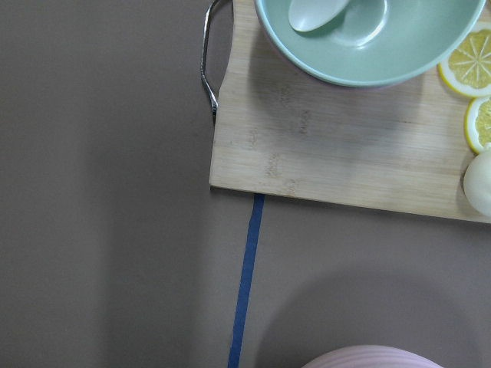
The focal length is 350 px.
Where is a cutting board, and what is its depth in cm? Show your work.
Location: (297, 136)
Endpoints: (219, 91), (463, 124)
Apparent span = sqrt((463 - 219)**2 + (124 - 91)**2) = 246 px
Physical span ~ 19.8 cm
Depth = focal length * physical span / apparent span = 350 * 19.8 / 246 = 28.2 cm
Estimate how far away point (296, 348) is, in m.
0.322
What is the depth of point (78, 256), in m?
0.321
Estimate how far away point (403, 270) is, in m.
0.312
